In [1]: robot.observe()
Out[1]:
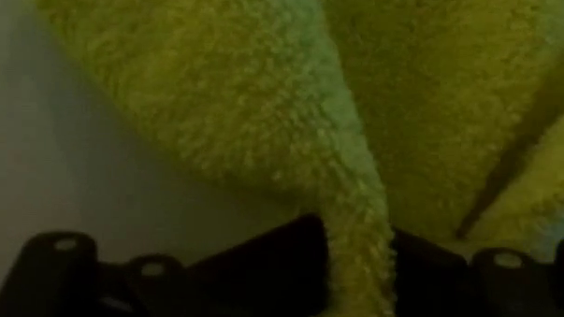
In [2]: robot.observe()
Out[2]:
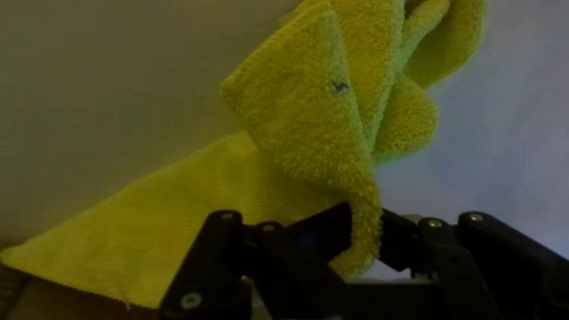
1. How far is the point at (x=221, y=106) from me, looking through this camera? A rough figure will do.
0.23 m
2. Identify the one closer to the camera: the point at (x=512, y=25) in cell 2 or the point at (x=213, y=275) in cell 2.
the point at (x=213, y=275) in cell 2
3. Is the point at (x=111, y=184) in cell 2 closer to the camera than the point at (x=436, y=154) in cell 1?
no
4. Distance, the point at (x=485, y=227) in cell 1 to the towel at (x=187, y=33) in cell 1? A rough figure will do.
0.08 m
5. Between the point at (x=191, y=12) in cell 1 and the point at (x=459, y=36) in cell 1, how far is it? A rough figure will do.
0.07 m
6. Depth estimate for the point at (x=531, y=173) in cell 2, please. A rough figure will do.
0.36 m
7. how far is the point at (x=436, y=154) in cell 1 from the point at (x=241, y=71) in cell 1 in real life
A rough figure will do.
0.06 m
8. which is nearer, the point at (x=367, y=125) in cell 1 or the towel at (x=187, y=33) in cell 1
the towel at (x=187, y=33) in cell 1
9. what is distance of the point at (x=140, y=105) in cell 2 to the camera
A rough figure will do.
0.21 m
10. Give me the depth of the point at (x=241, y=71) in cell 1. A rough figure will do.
0.14 m
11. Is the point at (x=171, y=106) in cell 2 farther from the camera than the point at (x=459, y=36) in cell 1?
yes
